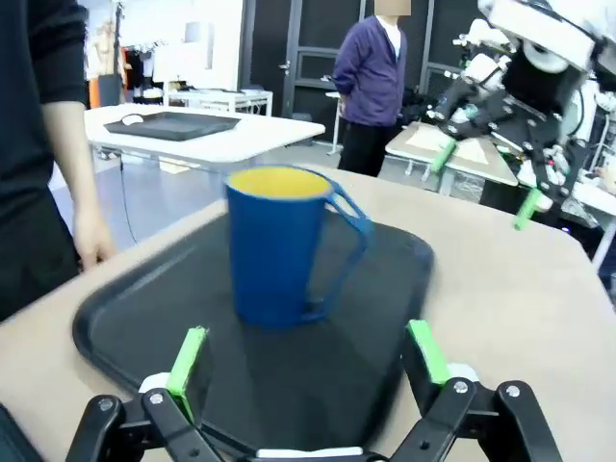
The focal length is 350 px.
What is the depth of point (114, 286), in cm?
28.9
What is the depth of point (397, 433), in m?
0.20
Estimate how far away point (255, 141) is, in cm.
91.8
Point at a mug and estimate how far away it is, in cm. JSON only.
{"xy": [279, 245], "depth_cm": 23.6}
